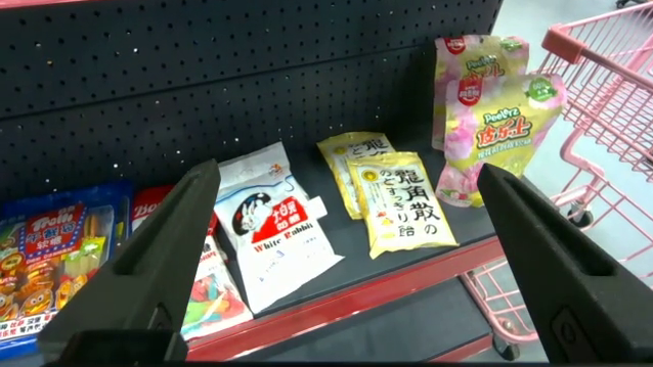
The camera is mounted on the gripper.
In the depth comparison of the spot at x=161, y=178 and the white candy bag at x=270, y=229, the closer one is the white candy bag at x=270, y=229.
From the lens, the spot at x=485, y=49 is about 0.570 meters away.
The vector from the spot at x=485, y=49 to the white candy bag at x=270, y=229 has a length of 0.464 meters.
The distance between the lens and the spot at x=496, y=325 is 0.798 meters.
The depth of the spot at x=502, y=282 exceeds that of the spot at x=243, y=161 by 0.494 meters.
The spot at x=244, y=192 and the spot at x=496, y=325 sit about 0.692 meters from each other.
